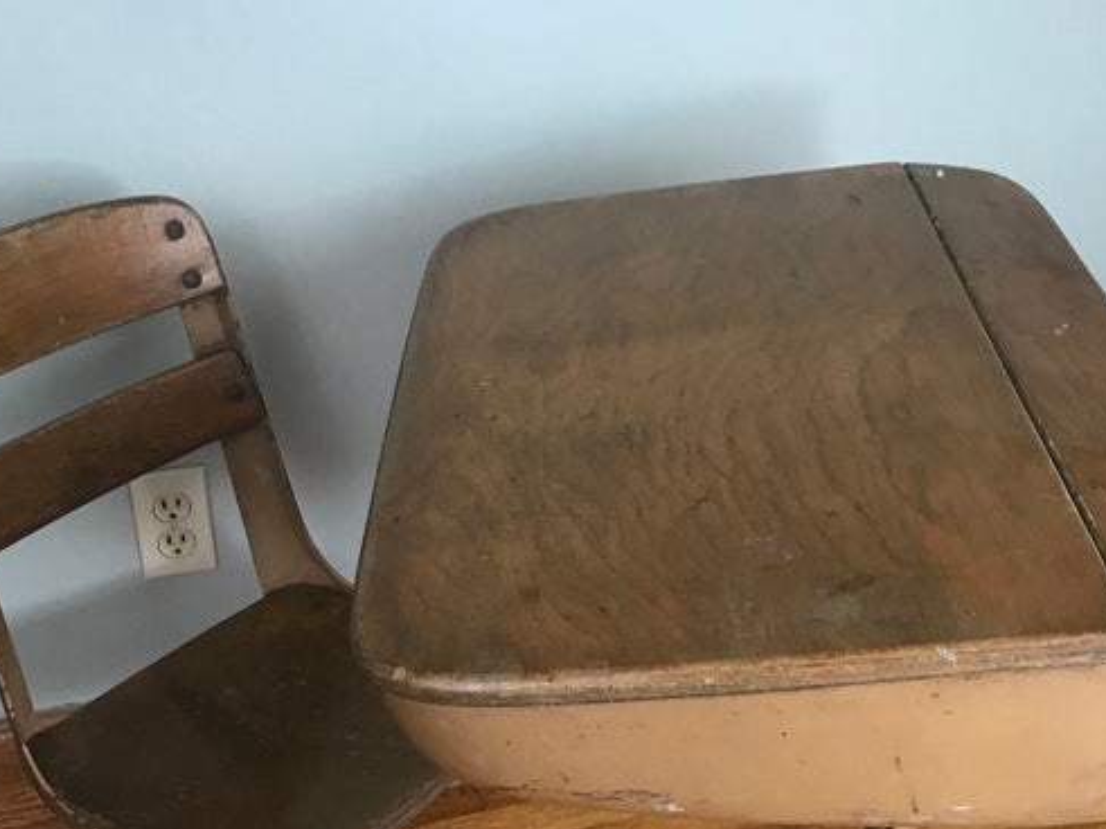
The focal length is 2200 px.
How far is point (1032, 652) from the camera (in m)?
1.355
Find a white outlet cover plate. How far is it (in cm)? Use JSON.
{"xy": [161, 528], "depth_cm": 207.3}
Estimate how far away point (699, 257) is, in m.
1.701
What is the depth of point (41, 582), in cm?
208.3
